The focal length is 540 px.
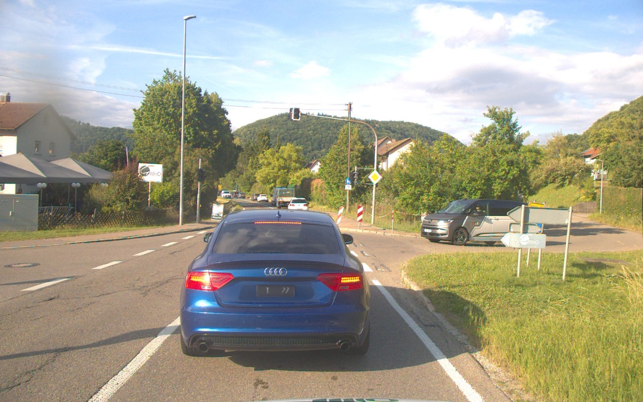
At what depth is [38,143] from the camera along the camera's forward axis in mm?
50527

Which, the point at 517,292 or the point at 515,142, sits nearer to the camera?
the point at 517,292

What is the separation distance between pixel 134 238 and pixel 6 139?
111 feet

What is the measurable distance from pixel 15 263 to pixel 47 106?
42.9 m

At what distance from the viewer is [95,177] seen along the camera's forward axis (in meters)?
35.7

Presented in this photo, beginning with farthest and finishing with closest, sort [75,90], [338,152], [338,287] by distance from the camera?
[338,152]
[75,90]
[338,287]

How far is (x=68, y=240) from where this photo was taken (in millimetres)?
20057

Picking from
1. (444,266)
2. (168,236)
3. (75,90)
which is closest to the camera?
(444,266)

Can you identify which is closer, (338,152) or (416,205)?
(416,205)

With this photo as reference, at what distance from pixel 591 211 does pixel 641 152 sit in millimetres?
10344

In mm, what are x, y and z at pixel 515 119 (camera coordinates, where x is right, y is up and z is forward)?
(10036, 3958, 28740)

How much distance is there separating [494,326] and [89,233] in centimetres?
1932

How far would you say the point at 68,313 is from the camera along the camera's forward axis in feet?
24.4

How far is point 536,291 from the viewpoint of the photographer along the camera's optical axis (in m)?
9.32

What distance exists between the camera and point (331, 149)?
188 feet

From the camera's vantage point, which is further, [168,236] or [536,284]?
[168,236]

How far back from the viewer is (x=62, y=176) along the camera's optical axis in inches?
1232

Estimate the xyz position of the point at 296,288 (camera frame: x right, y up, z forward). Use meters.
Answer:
(-0.26, -0.73, 4.58)

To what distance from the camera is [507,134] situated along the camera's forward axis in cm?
2891

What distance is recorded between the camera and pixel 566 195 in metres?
61.1

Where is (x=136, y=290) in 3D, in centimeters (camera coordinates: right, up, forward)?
(-327, -151, 926)

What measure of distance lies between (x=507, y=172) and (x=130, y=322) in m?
24.4

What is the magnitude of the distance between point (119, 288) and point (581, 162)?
68.0 meters
